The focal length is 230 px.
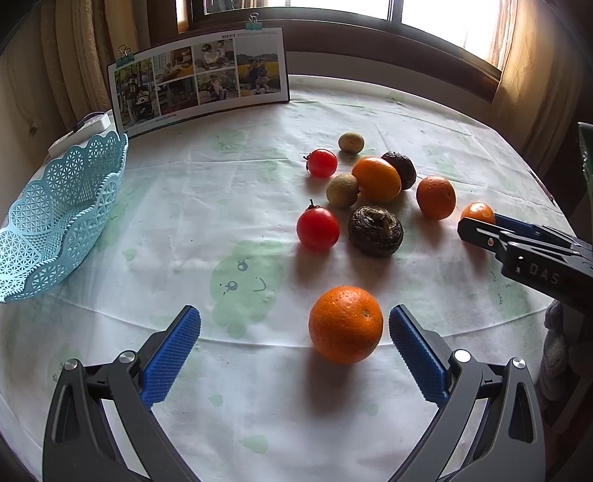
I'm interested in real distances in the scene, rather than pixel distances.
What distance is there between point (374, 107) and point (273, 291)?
1.229 ft

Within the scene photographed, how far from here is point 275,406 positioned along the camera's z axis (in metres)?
0.10

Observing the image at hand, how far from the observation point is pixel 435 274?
0.497ft

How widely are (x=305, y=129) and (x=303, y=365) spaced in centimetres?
26.2

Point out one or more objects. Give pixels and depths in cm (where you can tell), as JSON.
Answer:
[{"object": "table", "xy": [257, 120], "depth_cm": 29.0}, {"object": "light blue lattice basket", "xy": [57, 218]}, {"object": "photo calendar", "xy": [199, 76], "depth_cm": 26.9}]

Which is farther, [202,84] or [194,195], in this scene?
[202,84]

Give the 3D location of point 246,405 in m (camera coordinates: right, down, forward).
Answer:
(-0.026, 0.087, 0.098)

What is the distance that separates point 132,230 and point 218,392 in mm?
149

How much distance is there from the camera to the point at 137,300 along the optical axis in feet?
0.42

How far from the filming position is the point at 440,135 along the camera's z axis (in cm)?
31.0

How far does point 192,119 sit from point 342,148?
24.1 centimetres

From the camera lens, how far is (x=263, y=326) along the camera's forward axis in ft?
0.41

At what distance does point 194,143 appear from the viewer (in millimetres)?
250

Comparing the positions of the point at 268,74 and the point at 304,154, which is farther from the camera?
the point at 268,74

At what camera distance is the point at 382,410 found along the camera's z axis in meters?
0.10

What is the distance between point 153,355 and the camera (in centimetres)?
6.4

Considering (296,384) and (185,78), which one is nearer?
(296,384)

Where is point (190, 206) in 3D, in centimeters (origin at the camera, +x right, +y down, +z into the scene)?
(-9.1, -3.0, 18.3)
